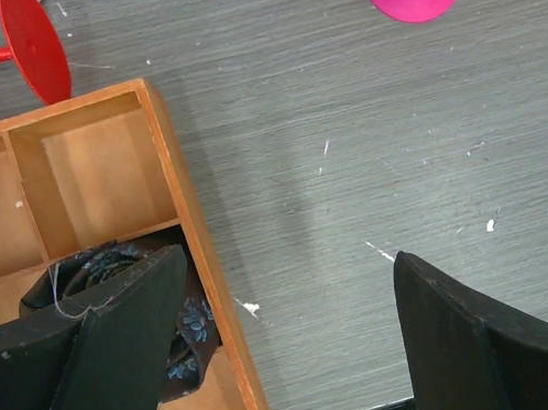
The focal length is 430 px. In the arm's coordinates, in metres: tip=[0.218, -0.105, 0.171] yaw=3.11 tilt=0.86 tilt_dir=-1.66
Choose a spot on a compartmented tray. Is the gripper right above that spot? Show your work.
Compartmented tray: pixel (46, 184)
Spot straight below the gripper: (276, 226)
Error right in the image ≈ -0.150 m
Error up in the image ≈ 0.028 m
Image right, in the arm's axes = (cos(yaw), sin(yaw)) = (cos(3.11), sin(3.11)) = (-1.000, 0.032)
Image up, in the arm's axes = (-sin(yaw), cos(yaw)) = (-0.032, -1.000)
Move = error right · image right + error up · image up = -0.150 · (-1.000, 0.032) + 0.028 · (-0.032, -1.000) = (0.149, -0.033) m
New position = tip + move = (0.218, -0.105) + (0.149, -0.033) = (0.367, -0.138) m
Distance to move = √(0.149² + (-0.033)²) = 0.153 m
Lined up (within 0.02 m)? 0.153 ≥ 0.02, so no
